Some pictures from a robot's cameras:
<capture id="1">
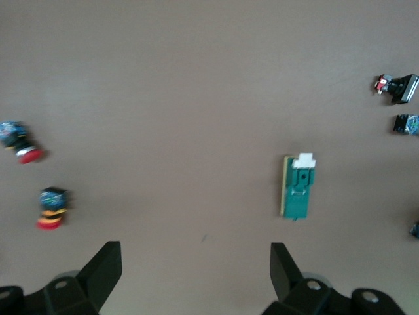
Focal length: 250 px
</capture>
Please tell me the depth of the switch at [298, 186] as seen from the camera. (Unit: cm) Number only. 46.9
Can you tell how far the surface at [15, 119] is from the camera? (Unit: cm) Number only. 46.7
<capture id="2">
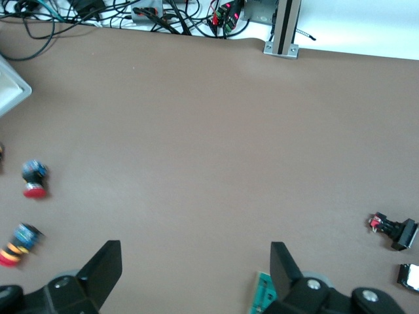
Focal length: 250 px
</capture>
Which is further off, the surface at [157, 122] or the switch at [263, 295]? surface at [157, 122]
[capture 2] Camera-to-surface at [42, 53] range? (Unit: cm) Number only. 71.2
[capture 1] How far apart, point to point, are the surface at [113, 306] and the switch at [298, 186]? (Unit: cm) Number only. 46.4
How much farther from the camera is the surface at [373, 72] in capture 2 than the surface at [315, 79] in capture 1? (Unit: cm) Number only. 9.3
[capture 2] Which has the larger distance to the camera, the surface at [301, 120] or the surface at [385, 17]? surface at [385, 17]
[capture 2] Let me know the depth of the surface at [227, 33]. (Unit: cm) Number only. 66.4
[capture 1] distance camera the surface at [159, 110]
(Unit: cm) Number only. 47.7
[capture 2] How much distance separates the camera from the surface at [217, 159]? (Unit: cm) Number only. 53.4
